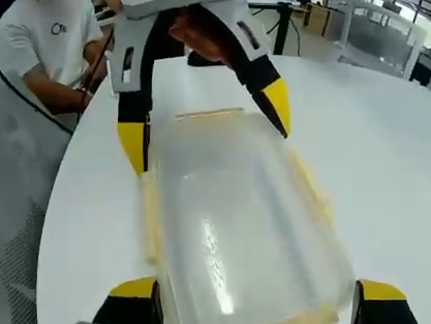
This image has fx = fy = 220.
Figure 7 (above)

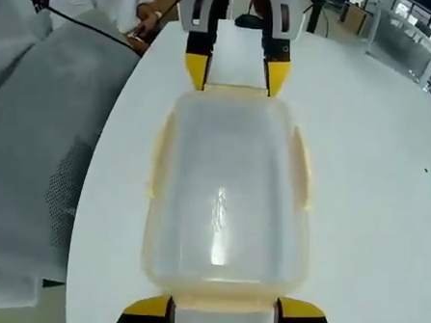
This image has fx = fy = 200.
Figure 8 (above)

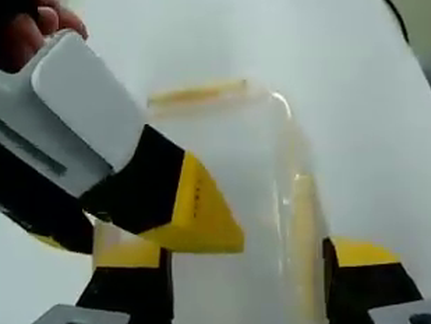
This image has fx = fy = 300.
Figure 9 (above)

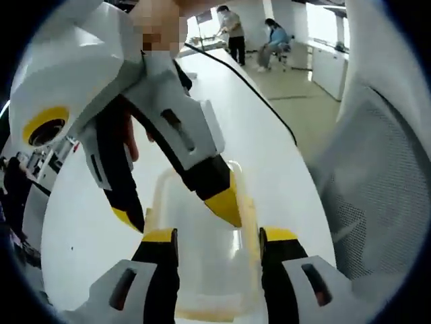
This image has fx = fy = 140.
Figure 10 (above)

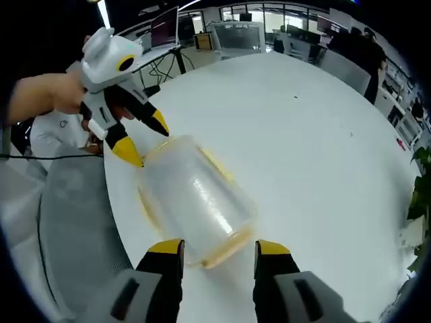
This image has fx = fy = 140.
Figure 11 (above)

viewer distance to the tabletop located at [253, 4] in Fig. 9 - 27.5 cm.
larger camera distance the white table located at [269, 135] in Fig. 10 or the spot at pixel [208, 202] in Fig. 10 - The white table located at [269, 135] in Fig. 10.
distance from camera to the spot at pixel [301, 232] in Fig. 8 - 18.8 cm.
